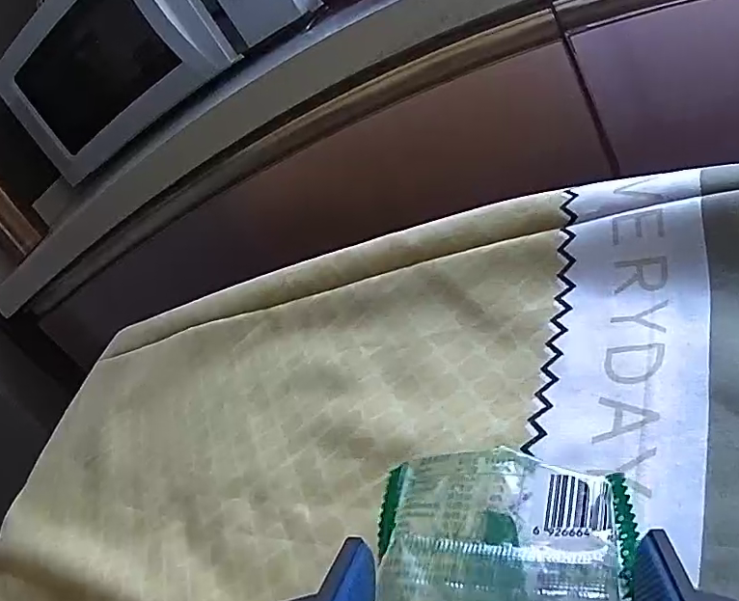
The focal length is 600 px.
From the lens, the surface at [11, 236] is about 70.0 centimetres away.
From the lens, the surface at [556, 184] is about 48.9 centimetres away.
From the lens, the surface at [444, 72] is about 44.9 centimetres away.
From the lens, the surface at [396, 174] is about 51.3 centimetres away.
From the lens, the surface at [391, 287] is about 25.3 centimetres away.
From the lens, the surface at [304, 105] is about 49.5 centimetres away.
